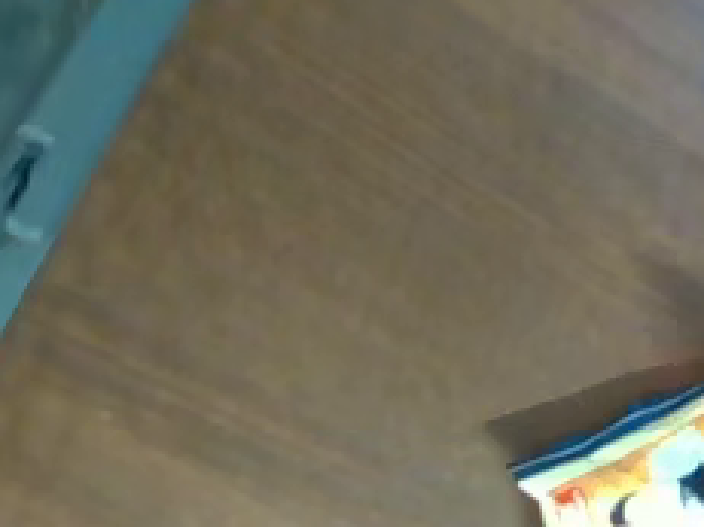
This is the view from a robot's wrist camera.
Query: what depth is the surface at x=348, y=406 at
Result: 0.503 m
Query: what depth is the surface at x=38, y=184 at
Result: 0.189 m
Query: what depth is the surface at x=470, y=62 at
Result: 0.539 m
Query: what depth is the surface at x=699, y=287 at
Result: 0.570 m
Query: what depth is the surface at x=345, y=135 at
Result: 0.514 m
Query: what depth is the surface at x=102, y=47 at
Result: 0.196 m
